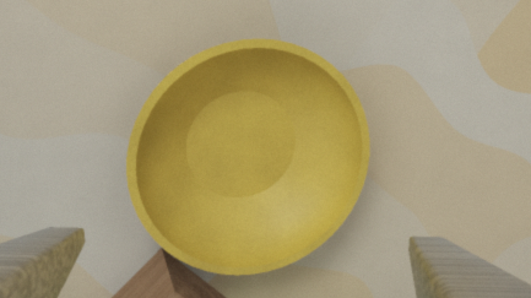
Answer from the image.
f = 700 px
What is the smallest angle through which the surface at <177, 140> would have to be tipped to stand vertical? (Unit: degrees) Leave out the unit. 59
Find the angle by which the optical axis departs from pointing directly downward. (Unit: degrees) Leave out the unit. 24
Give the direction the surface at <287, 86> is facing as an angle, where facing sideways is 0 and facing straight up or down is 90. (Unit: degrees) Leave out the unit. 56
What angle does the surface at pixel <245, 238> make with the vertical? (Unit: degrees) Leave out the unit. 47
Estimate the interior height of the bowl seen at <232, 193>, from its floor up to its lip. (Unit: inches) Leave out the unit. 0.7
